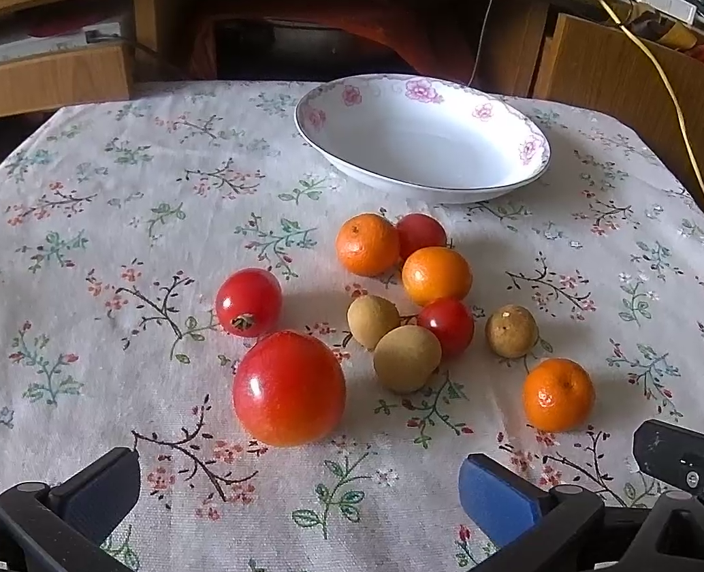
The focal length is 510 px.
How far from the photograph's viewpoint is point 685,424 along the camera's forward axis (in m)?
0.219

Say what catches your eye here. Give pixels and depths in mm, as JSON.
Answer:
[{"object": "floral-cloth tabletop", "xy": [53, 261], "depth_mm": 255}, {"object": "fruits", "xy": [374, 321], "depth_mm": 229}, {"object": "counter", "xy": [45, 316], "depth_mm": 226}, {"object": "bowl", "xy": [423, 143], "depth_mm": 387}]

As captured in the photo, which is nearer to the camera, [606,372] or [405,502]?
[405,502]

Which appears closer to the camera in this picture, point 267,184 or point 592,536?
point 592,536

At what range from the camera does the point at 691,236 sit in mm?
334

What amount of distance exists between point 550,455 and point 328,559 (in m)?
0.108

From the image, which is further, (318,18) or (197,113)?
(318,18)

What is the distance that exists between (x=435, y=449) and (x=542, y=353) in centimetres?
8.5

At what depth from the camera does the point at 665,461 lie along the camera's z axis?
133 mm

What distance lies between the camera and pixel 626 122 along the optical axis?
0.505m

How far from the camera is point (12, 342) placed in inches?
8.25

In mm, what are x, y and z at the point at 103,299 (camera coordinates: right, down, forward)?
(-128, 5, 241)

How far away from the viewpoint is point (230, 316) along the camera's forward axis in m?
0.222

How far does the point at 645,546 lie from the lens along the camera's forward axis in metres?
0.066

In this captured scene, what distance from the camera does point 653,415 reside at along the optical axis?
223 mm

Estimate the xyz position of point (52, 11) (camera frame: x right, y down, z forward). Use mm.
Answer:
(-332, -331, 452)

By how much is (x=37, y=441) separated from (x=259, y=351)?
106 mm

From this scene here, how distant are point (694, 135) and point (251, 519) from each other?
63.4 centimetres
